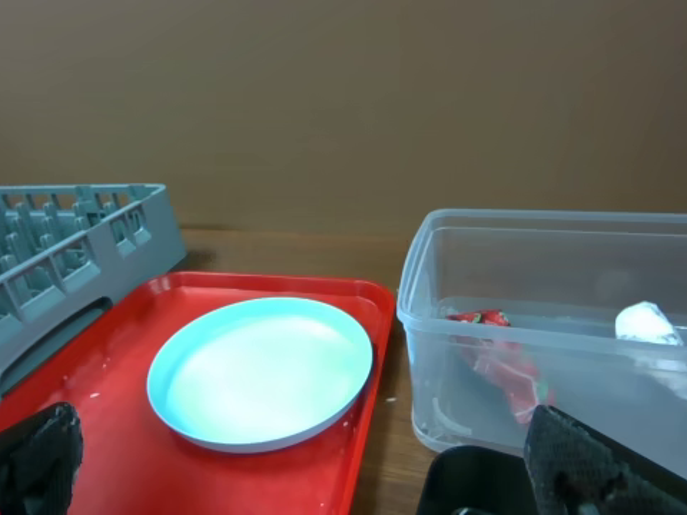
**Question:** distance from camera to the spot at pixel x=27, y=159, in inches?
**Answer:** 29.8 in

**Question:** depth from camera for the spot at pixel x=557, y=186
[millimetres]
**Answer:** 554 mm

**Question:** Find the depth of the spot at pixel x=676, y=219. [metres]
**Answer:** 0.375 m

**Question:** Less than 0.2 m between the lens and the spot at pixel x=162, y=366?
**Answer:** nope

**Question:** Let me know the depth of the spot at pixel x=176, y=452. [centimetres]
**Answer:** 31.9 cm

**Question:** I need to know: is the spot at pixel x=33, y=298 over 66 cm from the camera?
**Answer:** nope

